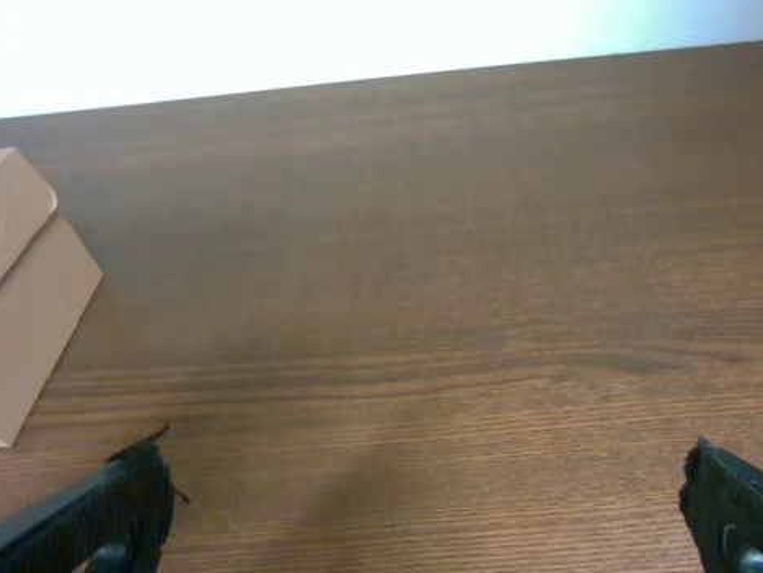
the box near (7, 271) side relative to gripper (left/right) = left
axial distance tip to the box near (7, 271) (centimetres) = 18.2
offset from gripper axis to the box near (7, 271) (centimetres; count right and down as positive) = [-22.8, 4.2]
